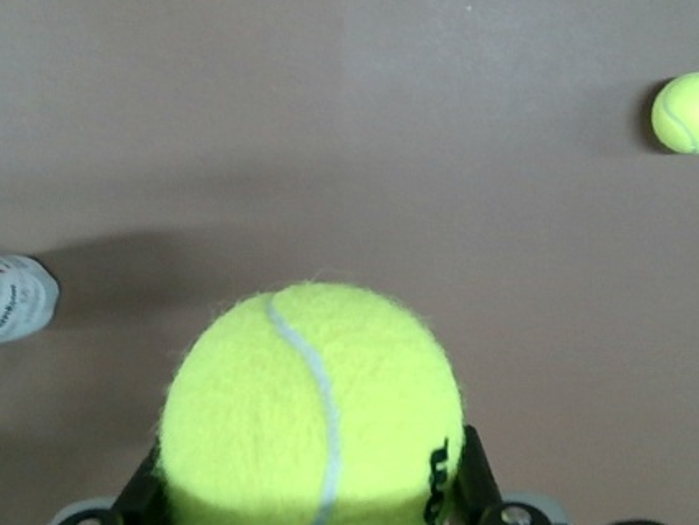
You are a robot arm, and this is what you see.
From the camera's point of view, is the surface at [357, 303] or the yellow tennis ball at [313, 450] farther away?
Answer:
Farther: the surface at [357, 303]
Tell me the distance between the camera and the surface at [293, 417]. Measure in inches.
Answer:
Looks like 5.0in.
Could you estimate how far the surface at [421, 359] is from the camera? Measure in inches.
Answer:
Estimated at 5.5in.
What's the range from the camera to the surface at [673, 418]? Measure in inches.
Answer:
24.8in, roughly.
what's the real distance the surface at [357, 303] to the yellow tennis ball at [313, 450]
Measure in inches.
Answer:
Roughly 1.4in in a straight line.
